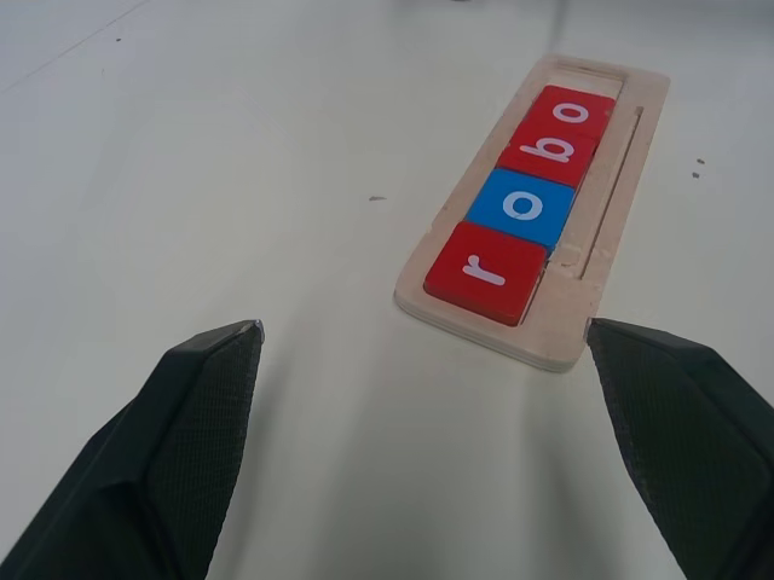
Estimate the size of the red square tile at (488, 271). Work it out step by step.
Real size ≈ 3.1 cm
Edge pixels: (440, 253), (533, 289)
Size in pixels = √((533 − 440)² + (289 − 253)²) = 100 px
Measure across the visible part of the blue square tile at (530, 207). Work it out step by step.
Real size ≈ 3.1 cm
Edge pixels: (482, 191), (565, 220)
Size in pixels = √((565 − 482)² + (220 − 191)²) = 88 px
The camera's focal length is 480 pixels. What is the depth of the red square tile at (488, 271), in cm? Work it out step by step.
Depth = focal length × real size / size in pixels = 480 × 3.1 / 100 = 14.9 cm
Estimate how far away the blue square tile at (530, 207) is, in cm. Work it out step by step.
Depth = focal length × real size / size in pixels = 480 × 3.1 / 88 = 16.9 cm
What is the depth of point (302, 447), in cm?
13.5
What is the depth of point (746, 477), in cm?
6.0
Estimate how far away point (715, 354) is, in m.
0.074
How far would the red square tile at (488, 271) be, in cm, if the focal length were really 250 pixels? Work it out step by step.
Depth = focal length × real size / size in pixels = 250 × 3.1 / 100 = 7.8 cm
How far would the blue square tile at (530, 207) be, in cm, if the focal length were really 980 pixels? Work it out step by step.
Depth = focal length × real size / size in pixels = 980 × 3.1 / 88 = 34.5 cm
